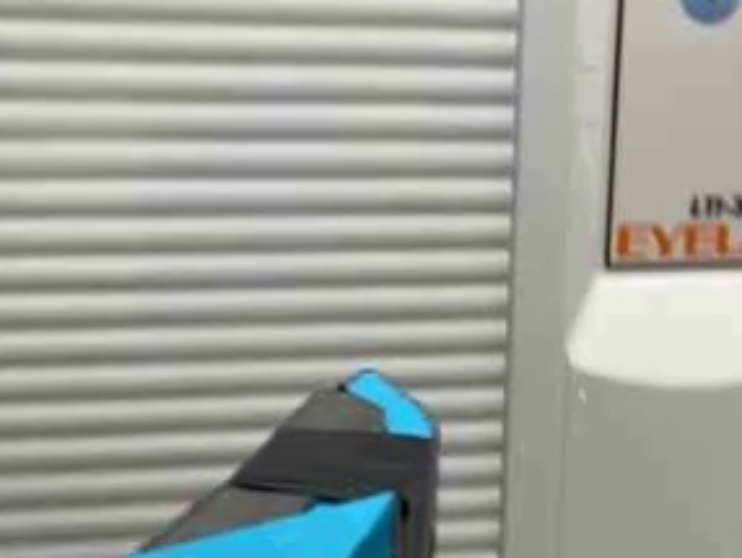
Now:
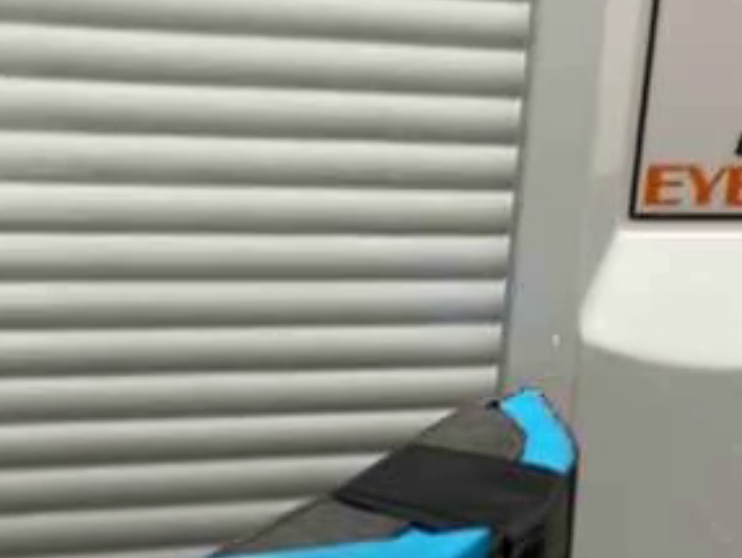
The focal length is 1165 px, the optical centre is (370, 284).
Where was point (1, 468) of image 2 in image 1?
[126, 465]
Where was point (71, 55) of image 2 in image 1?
[174, 159]
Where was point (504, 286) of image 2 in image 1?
[506, 323]
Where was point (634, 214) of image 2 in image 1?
[609, 264]
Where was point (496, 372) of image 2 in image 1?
[503, 391]
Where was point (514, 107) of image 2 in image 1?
[506, 185]
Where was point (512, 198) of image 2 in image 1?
[508, 254]
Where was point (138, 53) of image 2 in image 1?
[222, 155]
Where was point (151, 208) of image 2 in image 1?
[233, 268]
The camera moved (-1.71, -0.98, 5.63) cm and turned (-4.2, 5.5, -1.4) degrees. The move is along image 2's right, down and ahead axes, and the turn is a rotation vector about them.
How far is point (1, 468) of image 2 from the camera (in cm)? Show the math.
Match in image 1: (126, 465)
Lens distortion: small
Corrected for the turn = (126, 465) rotated by (4.2, -5.5, 1.4) degrees = (6, 374)
Disparity in y = 374 - 468 = -94 px
Pixels from centre = 374 - 284 = 90 px
Depth = (focal length * move down - pixels from centre * move ahead) / disparity = (1165 * (-0.98) - 90 * 5.63) / (-94) = (-1141.7 - 506.7) / (-94) = -1648.4 / (-94) = 17.5 cm
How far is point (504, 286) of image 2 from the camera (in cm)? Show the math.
Match in image 1: (506, 323)
Lens distortion: small
Corrected for the turn = (506, 323) rotated by (4.2, -5.5, 1.4) degrees = (394, 239)
Disparity in x = 394 - 504 = -110 px
Pixels from centre = 394 - 370 = 24 px
Depth = (focal length * move right - pixels from centre * move ahead) / disparity = (1165 * (-1.71) - 24 * 5.63) / (-110) = (-1992.15 - 135.12) / (-110) = -2127.27 / (-110) = 19.3 cm
